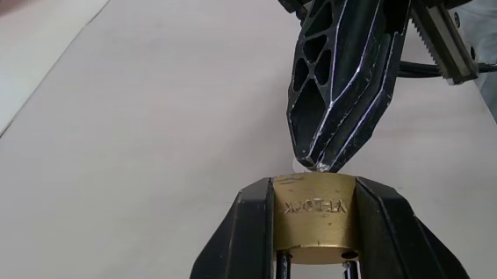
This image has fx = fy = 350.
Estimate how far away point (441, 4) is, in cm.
11.6
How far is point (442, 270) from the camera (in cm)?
6.2
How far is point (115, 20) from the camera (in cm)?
33.5
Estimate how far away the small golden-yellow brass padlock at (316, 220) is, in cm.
9.3
